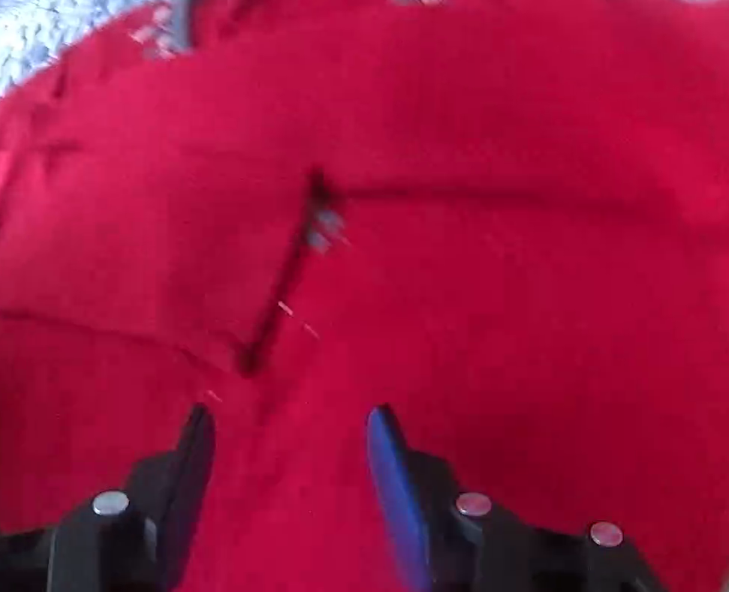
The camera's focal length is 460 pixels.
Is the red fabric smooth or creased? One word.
Creased

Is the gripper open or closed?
The gripper is open.

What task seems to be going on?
Handling red fabric, perhaps folding it

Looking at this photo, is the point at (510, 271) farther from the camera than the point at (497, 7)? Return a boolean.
false

